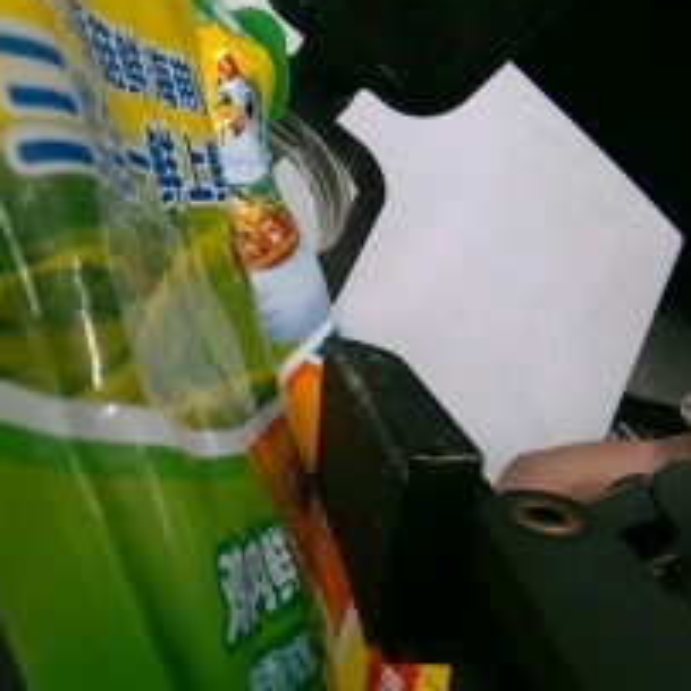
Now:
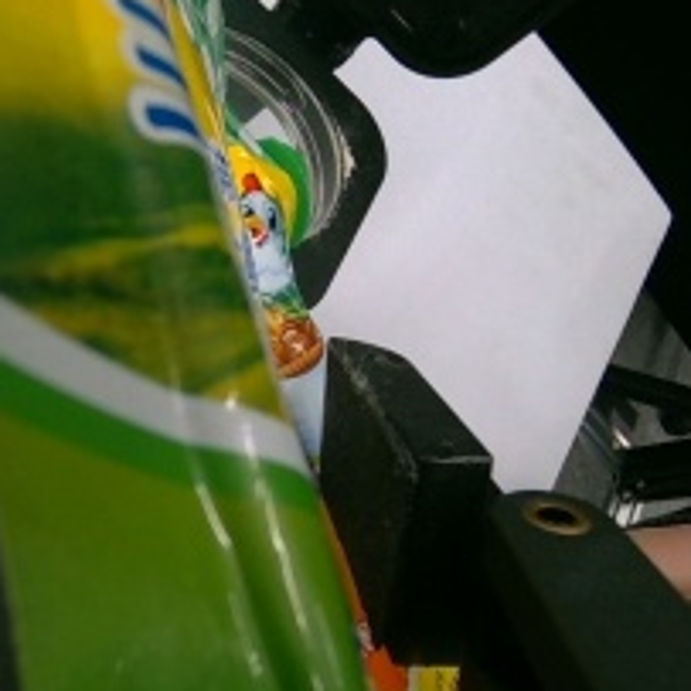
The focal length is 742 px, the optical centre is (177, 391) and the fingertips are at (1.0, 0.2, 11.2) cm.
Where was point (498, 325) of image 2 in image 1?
[514, 343]
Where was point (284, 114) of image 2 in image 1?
[296, 158]
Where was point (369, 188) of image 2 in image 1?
[371, 212]
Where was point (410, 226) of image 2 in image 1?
[422, 257]
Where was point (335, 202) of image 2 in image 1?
[342, 225]
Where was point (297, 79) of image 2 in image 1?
[304, 126]
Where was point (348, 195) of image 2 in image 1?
[353, 218]
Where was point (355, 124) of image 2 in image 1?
[357, 160]
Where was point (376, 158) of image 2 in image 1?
[375, 185]
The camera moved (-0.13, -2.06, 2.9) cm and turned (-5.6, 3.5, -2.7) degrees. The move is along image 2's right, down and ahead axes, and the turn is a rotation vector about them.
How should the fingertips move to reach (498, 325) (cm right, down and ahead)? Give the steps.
Same point in image 1: (514, 343)
Lens distortion: small
Corrected for the turn = (514, 343) rotated by (5.6, -3.5, 2.7) degrees = (467, 286)
Parallax in y = 286 - 325 = -39 px
Pixels from centre = 286 - 391 = -105 px
Depth = (focal length * move down - pixels from centre * move ahead) / parallax = (742 * (-2.06) - (-105) * 2.9) / (-39) = (-1528.52 - (-304.5)) / (-39) = -1224.02 / (-39) = 31.4 cm
Right of the camera = (x - centre x) * depth / focal length = (498 - 177) * 31.4 / 742 = 13.6 cm
Down from the camera = (y - centre y) * depth / focal length = (325 - 391) * 31.4 / 742 = -2.8 cm
From the fingertips = (right, down, depth) - fingertips = (13.6, -2.8, 31.4) - (1.0, 0.2, 11.2) = (12.6, -3.0, 20.2) cm
Between the fingers? no
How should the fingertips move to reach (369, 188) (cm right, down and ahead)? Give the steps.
Same point in image 1: (371, 212)
Lens distortion: small
Corrected for the turn = (371, 212) rotated by (5.6, -3.5, 2.7) degrees = (338, 145)
Parallax in y = 145 - 188 = -43 px
Pixels from centre = 145 - 391 = -246 px
Depth = (focal length * move down - pixels from centre * move ahead) / parallax = (742 * (-2.06) - (-246) * 2.9) / (-43) = (-1528.52 - (-713.4)) / (-43) = -815.12 / (-43) = 19.0 cm
Right of the camera = (x - centre x) * depth / focal length = (369 - 177) * 19.0 / 742 = 4.9 cm
Down from the camera = (y - centre y) * depth / focal length = (188 - 391) * 19.0 / 742 = -5.2 cm
From the fingertips = (right, down, depth) - fingertips = (4.9, -5.2, 19.0) - (1.0, 0.2, 11.2) = (3.9, -5.4, 7.8) cm
Between the fingers? no
